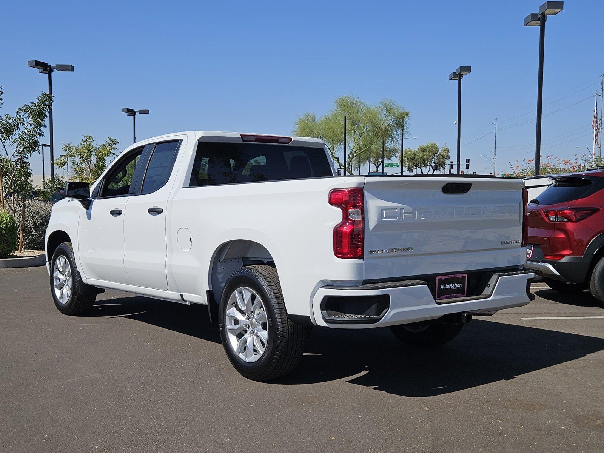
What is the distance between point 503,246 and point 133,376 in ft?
10.6

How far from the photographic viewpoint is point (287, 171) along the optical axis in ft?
21.5

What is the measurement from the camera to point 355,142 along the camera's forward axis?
202 feet

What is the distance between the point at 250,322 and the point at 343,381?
0.89 m

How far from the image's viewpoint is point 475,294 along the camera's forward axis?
4.82m

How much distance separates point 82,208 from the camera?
24.1ft

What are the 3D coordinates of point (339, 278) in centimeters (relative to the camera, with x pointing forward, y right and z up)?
(416, 26, -35)

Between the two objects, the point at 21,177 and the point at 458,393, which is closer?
the point at 458,393

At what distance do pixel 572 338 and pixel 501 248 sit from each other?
2098 millimetres

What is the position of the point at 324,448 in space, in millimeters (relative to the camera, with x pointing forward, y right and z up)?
(3611, 130, -1306)

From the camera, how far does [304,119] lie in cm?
6344

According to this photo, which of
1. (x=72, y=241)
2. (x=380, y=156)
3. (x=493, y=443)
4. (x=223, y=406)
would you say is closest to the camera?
(x=493, y=443)

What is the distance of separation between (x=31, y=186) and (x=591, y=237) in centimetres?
1409

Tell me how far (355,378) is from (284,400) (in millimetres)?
790

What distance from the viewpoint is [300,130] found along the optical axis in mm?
63594

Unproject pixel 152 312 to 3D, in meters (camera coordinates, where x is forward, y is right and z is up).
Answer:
(8.15, -1.98, -1.14)

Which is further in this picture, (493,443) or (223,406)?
(223,406)

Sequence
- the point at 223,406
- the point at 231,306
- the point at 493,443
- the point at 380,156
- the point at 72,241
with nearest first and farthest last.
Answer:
the point at 493,443 → the point at 223,406 → the point at 231,306 → the point at 72,241 → the point at 380,156

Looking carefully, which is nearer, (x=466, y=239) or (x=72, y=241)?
(x=466, y=239)

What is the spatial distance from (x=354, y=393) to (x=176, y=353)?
201 cm

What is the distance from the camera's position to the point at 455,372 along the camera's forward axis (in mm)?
5141

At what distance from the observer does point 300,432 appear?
12.6ft

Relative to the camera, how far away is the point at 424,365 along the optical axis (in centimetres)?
537
